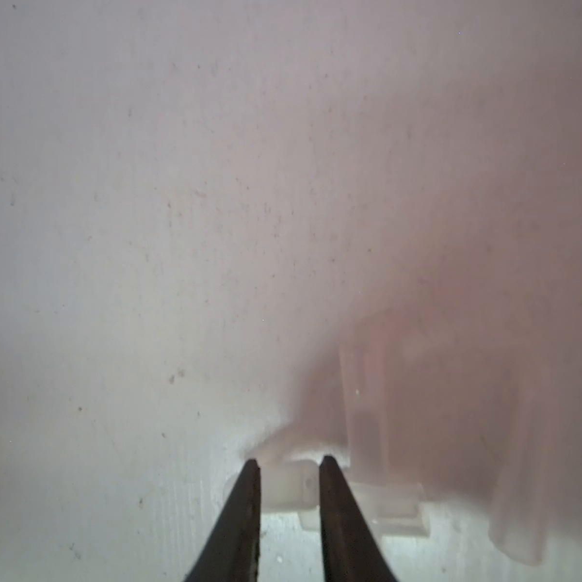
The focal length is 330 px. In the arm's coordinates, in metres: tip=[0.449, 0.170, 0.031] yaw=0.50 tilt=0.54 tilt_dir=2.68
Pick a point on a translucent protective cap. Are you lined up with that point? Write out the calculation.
Translucent protective cap: at (289, 485)
Where the gripper would land: (312, 444)
Gap right in the picture ≈ -0.009 m
Gap up in the picture ≈ -0.016 m
Picture right, in the arm's axes = (cos(yaw), sin(yaw)) = (cos(0.50), sin(0.50)) = (0.878, 0.479)
Picture up, in the arm's axes = (-sin(yaw), cos(yaw)) = (-0.479, 0.878)
Move = gap right × picture right + gap up × picture up = -0.009 × (0.878, 0.479) + (-0.016) × (-0.479, 0.878) = (0.000, -0.018) m
Goal = tip + move = (0.449, 0.170) + (0.000, -0.018) = (0.449, 0.152) m
Distance to move = √(0.000² + (-0.018)²) = 0.018 m
Lined up (within 0.02 m)? 0.018 < 0.02, so yes
